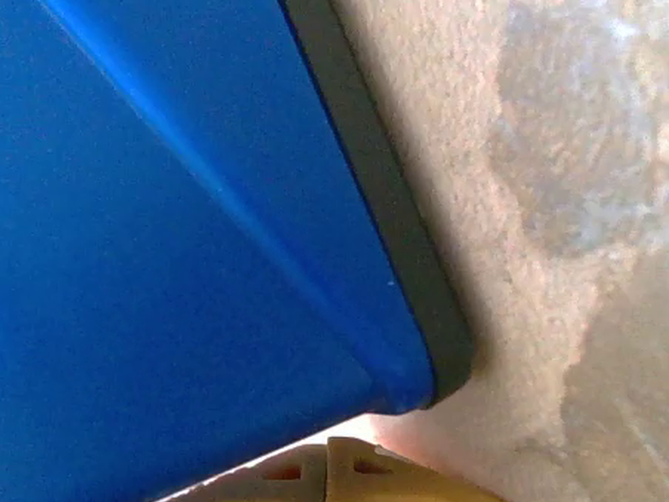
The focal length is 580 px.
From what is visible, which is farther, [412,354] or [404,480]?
[404,480]

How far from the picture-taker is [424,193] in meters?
0.062

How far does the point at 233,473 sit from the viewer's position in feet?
0.258

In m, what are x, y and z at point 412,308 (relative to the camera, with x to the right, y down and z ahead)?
(0.007, 0.006, 0.056)

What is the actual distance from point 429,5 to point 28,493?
0.174 feet

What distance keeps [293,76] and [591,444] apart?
0.044m

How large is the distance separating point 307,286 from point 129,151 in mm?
20

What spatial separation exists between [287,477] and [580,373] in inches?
1.81

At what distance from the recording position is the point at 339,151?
2.21 inches

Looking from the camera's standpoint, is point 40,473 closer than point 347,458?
Yes

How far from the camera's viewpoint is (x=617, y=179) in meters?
0.042

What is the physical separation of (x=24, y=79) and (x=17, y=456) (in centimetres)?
3.1

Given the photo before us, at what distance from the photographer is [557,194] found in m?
0.047

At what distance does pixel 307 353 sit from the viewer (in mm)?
54

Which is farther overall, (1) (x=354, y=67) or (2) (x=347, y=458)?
(2) (x=347, y=458)

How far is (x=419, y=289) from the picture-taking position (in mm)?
57

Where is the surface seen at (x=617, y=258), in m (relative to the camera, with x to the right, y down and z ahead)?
(0.021, 0.001, 0.044)

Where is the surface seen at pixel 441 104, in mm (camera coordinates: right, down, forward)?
(10, -14, 55)

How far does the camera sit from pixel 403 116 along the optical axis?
60 mm

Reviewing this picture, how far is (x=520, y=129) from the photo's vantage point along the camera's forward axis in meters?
0.048
